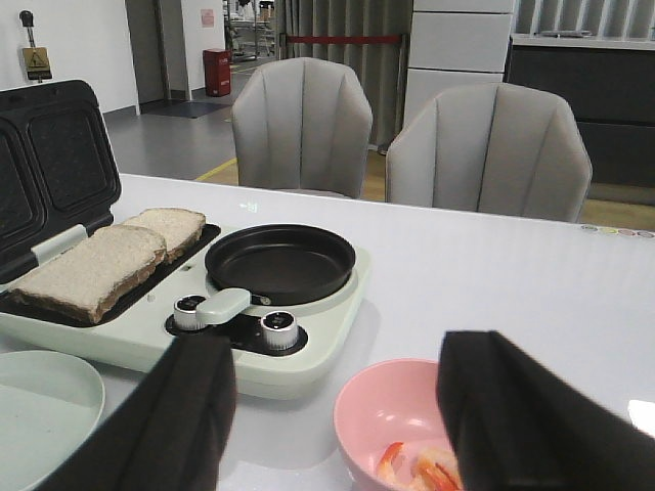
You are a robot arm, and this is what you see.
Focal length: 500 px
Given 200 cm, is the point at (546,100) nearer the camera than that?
yes
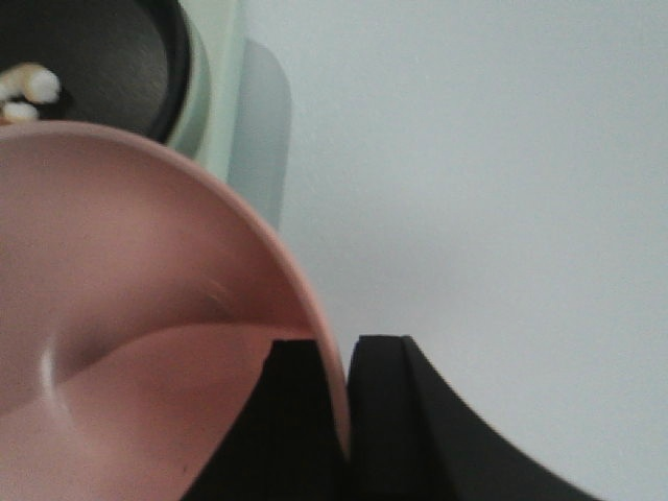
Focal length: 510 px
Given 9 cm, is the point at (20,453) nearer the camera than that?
no
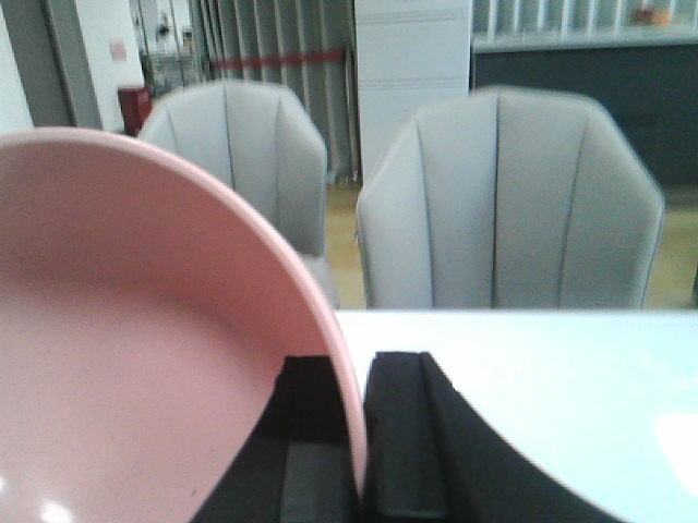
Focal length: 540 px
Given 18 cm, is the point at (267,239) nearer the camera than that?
yes
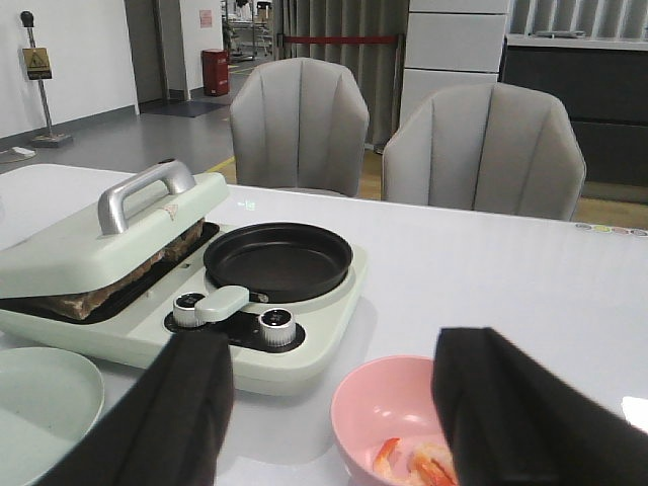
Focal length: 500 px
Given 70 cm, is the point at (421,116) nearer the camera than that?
no
